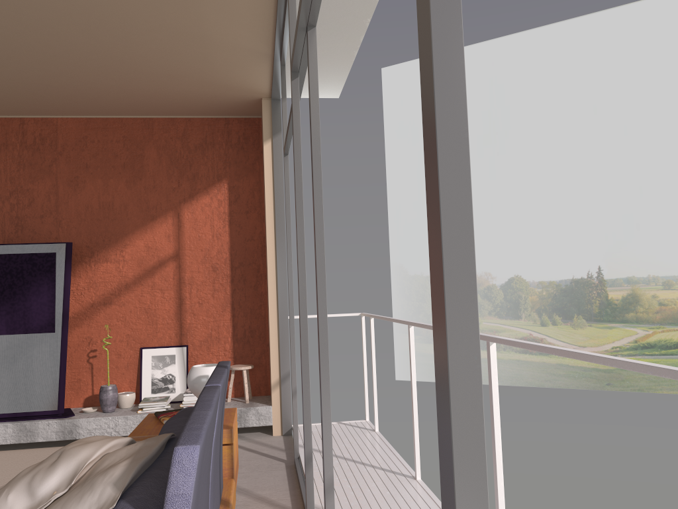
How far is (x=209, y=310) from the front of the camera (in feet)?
19.5

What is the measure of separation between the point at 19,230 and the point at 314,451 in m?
3.64

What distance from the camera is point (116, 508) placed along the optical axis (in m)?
1.58

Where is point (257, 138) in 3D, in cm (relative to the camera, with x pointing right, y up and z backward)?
(-85, 121, -613)

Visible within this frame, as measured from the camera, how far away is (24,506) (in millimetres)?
1915

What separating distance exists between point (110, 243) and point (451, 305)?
577 centimetres

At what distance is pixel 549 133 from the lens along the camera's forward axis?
67.5 feet

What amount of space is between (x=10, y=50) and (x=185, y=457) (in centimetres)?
404

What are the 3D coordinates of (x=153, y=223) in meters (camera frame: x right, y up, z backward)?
(-1.87, 0.32, -5.93)

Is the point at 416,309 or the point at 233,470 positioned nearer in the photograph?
the point at 233,470

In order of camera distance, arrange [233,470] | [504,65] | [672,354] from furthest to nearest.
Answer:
[504,65] > [672,354] > [233,470]

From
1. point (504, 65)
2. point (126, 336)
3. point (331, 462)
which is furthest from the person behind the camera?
point (504, 65)

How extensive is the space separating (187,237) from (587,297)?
1707cm

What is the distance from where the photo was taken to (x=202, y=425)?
163cm

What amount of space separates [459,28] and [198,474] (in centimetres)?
136

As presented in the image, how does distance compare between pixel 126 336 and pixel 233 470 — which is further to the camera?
pixel 126 336

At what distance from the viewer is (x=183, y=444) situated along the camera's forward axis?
146 centimetres

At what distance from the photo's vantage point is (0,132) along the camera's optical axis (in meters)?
5.79

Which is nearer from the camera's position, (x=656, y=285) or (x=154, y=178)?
(x=154, y=178)

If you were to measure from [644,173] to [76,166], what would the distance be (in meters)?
18.2

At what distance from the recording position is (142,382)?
5.74 metres

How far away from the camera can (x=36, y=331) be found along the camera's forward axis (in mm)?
5293

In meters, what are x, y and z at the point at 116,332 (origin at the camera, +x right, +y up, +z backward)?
(-2.20, -0.77, -5.81)
